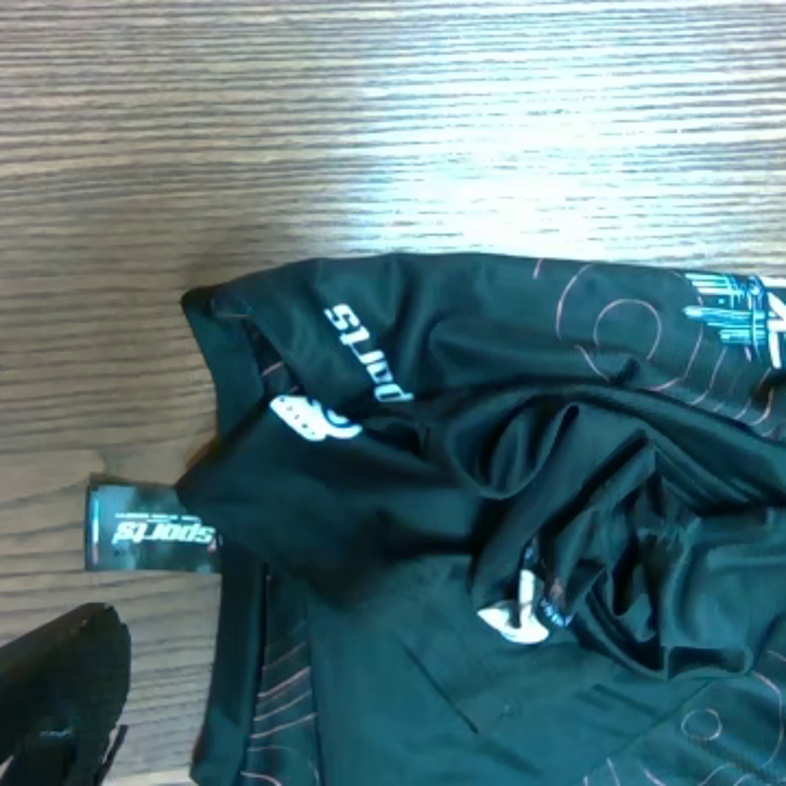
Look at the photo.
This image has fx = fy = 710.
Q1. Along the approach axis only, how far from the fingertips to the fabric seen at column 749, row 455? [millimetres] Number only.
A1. 136

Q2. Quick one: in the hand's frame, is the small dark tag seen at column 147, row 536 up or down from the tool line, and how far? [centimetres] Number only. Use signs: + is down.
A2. 7.6

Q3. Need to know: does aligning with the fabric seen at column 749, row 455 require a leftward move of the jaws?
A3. no

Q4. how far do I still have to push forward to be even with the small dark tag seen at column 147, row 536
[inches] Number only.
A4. 4.9

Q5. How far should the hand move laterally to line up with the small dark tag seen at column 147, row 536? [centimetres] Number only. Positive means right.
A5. -10.8

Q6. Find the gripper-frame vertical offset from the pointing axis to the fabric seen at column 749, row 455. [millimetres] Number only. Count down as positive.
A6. 51

